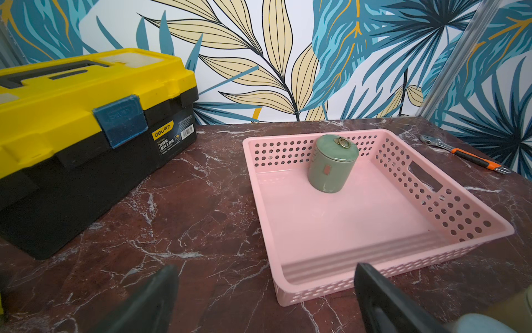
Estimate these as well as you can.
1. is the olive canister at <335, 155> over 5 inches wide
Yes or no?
No.
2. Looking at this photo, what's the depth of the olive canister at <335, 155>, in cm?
33.4 centimetres.
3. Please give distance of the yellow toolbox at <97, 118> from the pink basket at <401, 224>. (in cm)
51.0 centimetres.
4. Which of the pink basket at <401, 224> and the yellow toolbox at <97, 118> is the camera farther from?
The pink basket.
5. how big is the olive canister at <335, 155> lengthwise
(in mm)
108 millimetres.
